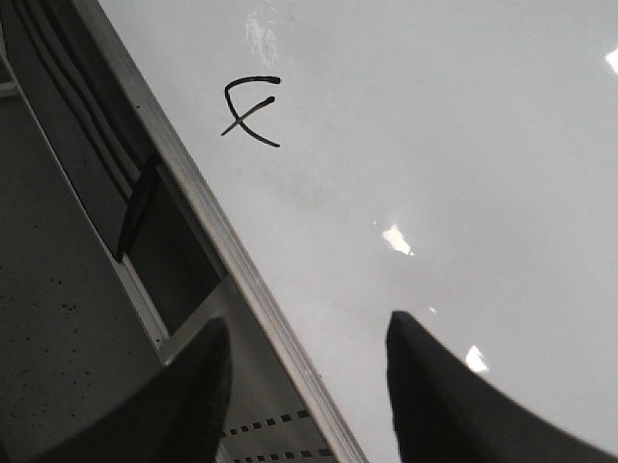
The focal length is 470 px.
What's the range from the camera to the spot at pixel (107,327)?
Roughly 107.0 cm
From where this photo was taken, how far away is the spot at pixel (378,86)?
Roughly 32.1 cm
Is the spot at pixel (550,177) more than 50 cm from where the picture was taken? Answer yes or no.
No
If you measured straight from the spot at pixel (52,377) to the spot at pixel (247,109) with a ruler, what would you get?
Roughly 88.9 cm
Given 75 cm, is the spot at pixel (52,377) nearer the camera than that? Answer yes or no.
No
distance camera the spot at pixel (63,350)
Roughly 101.1 cm
